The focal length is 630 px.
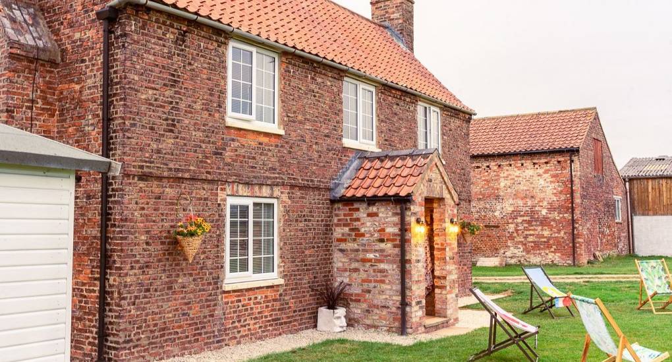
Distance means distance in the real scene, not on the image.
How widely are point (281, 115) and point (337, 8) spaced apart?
6980mm

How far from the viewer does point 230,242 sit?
34.6 feet

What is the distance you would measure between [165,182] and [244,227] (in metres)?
1.94

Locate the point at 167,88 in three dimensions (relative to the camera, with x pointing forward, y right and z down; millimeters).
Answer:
(9500, -2568, -1412)

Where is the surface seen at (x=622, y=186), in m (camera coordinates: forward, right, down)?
(34.25, 15.72, 0.32)

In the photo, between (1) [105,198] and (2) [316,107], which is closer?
(1) [105,198]

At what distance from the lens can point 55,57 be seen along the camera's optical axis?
9.73 metres

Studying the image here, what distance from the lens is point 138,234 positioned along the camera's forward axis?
896 centimetres

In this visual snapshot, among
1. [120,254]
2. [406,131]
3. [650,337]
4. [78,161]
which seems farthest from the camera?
[406,131]

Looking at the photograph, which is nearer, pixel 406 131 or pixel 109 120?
pixel 109 120

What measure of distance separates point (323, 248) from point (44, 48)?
614cm

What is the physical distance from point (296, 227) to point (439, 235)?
3.24 m

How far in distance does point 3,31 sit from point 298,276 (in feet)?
21.1

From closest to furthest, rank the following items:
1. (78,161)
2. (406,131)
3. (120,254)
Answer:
(78,161) → (120,254) → (406,131)

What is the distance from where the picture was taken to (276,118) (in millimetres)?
11555

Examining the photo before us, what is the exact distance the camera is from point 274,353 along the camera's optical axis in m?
9.82

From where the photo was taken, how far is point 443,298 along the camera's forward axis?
1318cm

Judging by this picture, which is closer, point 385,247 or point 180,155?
point 180,155

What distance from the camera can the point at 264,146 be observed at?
1120cm

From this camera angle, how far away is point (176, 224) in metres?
9.52

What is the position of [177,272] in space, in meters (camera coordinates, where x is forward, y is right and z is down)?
(9.50, -2.41, 1.39)

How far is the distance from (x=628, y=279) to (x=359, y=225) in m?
12.7

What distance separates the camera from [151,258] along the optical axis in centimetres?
912
